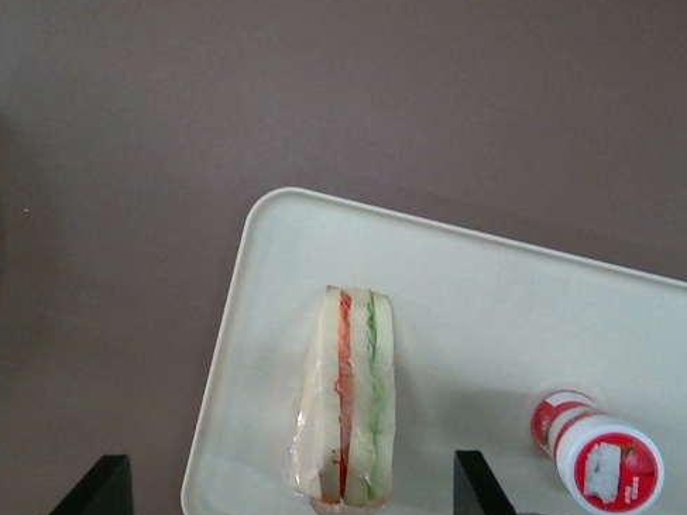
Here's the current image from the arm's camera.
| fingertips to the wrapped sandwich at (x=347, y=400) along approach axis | 15.6 cm |
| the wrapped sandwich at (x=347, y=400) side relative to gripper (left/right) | Right |
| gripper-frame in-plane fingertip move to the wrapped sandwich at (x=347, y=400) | 2.3 cm right, then 5.8 cm down |
